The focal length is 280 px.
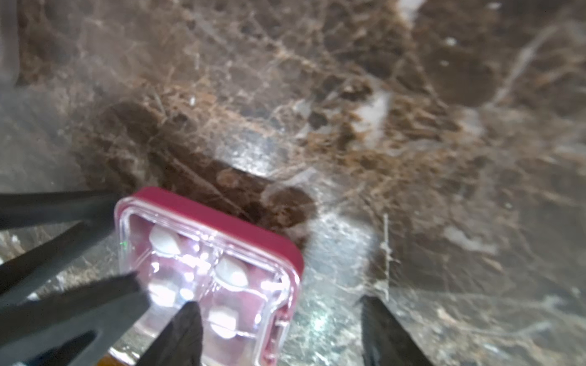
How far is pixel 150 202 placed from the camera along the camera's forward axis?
0.095m

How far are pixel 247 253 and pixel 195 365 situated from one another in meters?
0.037

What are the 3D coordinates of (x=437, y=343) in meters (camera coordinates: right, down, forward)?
(0.053, 0.055, 0.112)

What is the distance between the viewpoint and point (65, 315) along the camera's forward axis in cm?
7.7

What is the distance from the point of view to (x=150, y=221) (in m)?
0.103

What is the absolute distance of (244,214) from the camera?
10.7 cm

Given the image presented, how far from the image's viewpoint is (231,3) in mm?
74

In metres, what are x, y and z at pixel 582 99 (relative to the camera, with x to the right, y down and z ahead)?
(0.067, -0.018, 0.066)

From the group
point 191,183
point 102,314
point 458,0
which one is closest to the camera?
point 458,0

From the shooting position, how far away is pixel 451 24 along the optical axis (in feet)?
0.213

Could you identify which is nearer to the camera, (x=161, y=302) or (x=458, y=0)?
(x=458, y=0)

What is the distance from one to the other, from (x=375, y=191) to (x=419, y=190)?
0.012 metres

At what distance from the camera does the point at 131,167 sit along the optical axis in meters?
0.110

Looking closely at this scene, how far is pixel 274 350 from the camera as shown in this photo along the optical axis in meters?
0.108

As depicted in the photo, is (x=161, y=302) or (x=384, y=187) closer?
(x=384, y=187)

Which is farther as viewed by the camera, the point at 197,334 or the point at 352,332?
the point at 352,332

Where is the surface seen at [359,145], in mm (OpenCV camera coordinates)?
(20, -11, 84)

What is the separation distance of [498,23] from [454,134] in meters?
0.026

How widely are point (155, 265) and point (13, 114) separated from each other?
0.088 m

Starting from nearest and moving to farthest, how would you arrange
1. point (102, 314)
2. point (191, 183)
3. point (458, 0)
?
point (458, 0) < point (102, 314) < point (191, 183)

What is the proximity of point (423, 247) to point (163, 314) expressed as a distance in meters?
0.107

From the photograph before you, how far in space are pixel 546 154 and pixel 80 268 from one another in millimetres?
205

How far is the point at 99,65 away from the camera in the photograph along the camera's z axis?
9.3 cm
